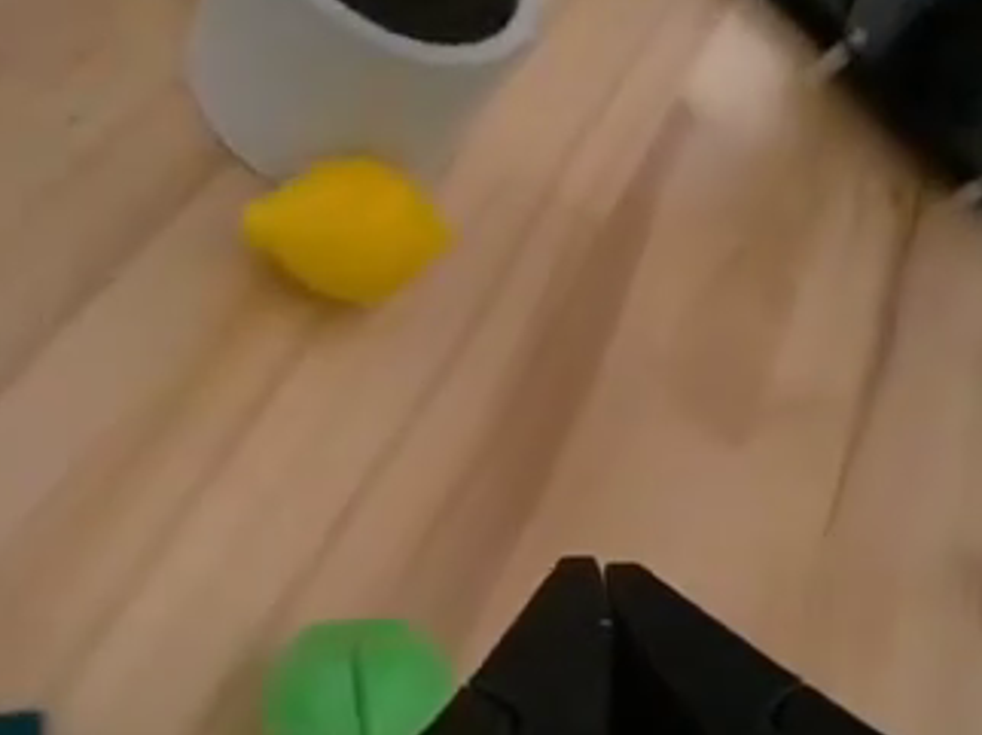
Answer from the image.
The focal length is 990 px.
### Say the depth of the green ball seen at x=361, y=681. Tell me briefly.
Roughly 9 inches.

### From where this photo was taken, how far away is the yellow lemon? Tell me briefly.
That's 11 inches.

